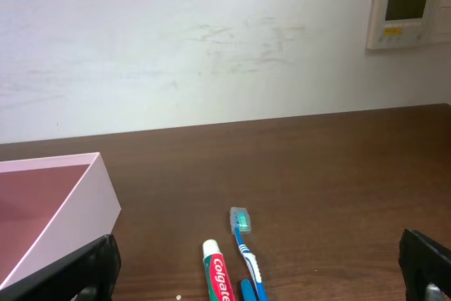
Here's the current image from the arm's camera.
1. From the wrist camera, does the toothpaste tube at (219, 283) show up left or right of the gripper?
left
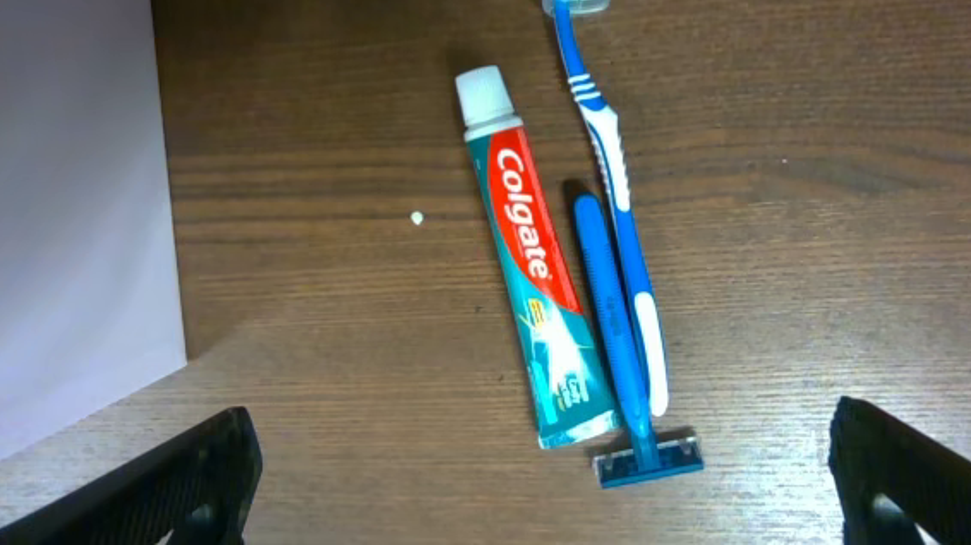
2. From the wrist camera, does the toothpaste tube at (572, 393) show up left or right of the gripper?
right
